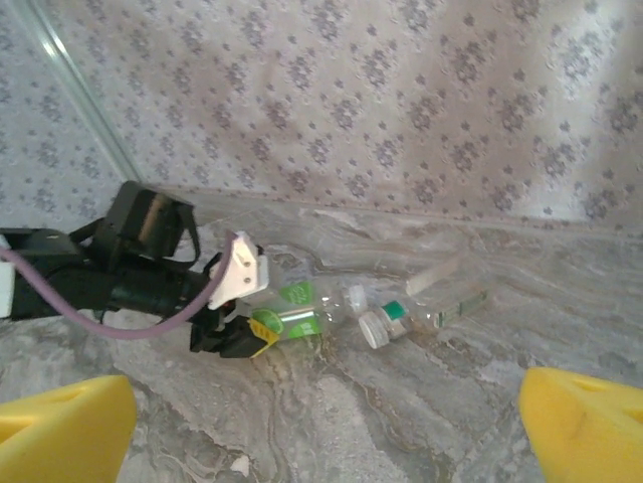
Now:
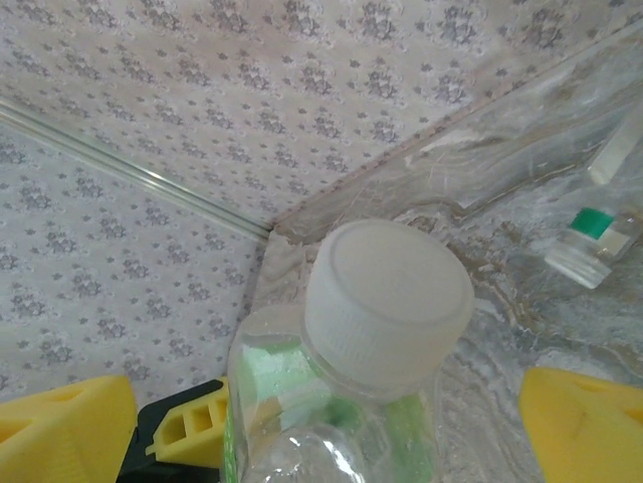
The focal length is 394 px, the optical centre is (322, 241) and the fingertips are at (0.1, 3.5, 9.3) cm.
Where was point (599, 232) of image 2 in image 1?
[394, 317]
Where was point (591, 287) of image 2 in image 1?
[373, 347]
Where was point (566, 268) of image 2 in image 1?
[368, 328]
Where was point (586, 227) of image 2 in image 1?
[389, 311]
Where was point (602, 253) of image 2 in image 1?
[390, 330]
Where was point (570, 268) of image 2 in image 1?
[370, 329]
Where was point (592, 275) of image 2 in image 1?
[379, 339]
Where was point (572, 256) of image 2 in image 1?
[375, 323]
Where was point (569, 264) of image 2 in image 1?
[371, 326]
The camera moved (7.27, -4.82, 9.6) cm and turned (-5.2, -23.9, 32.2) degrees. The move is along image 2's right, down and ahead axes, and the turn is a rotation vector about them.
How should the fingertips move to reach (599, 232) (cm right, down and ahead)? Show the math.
Match in image 1: (394, 317)
Lens distortion: small
Without the rotation = (394, 317) rotated by (5.2, 23.9, -32.2) degrees = (607, 182)
Shift in y = 182 - 232 = -50 px
Pixels from centre = 182 - 241 = -59 px
Depth = (focal length × move down - pixels from centre × move ahead) / shift = (394 × (-4.82) - (-59) × 9.6) / (-50) = (-1899.08 - (-566.4)) / (-50) = -1332.68 / (-50) = 26.7 cm
Right of the camera ≈ 19.0 cm
Down from the camera ≈ -0.6 cm
Offset = (right, down, depth) - fingertips = (19.0, -0.6, 26.7) - (0.1, 3.5, 9.3) = (18.9, -4.1, 17.4) cm
Is that point where the fingertips would close? no
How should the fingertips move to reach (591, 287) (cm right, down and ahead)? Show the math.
Match in image 1: (373, 347)
Lens distortion: small
Without the rotation = (373, 347) rotated by (5.2, 23.9, -32.2) degrees = (600, 226)
Shift in y = 226 - 287 = -61 px
Pixels from centre = 226 - 241 = -15 px
Depth = (focal length × move down - pixels from centre × move ahead) / shift = (394 × (-4.82) - (-15) × 9.6) / (-61) = (-1899.08 - (-144)) / (-61) = -1755.08 / (-61) = 28.8 cm
Right of the camera ≈ 19.9 cm
Down from the camera ≈ 3.4 cm
Offset = (right, down, depth) - fingertips = (19.9, 3.4, 28.8) - (0.1, 3.5, 9.3) = (19.8, -0.1, 19.5) cm
Is that point where the fingertips would close? no
